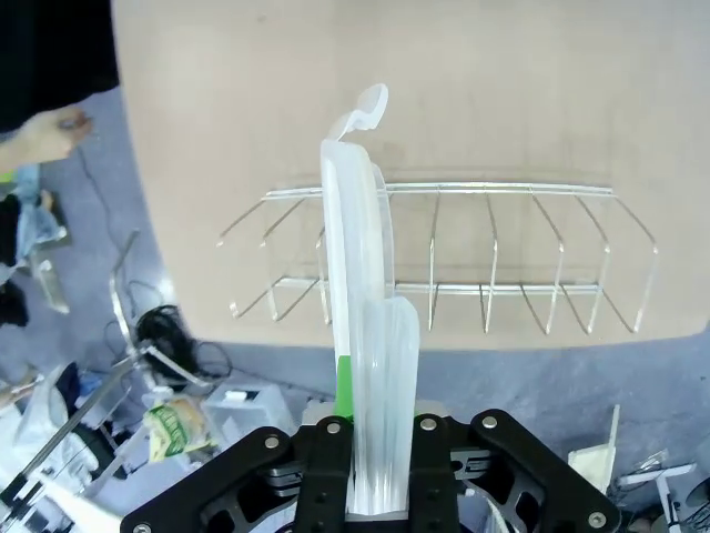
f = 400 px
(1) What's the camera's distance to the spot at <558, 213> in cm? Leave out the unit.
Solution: 30.1
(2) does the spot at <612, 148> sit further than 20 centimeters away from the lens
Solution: yep
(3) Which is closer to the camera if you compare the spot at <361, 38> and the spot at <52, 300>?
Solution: spot at <361, 38>
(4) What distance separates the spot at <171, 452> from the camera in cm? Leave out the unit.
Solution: 158.3
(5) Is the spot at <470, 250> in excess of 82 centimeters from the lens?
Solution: nope
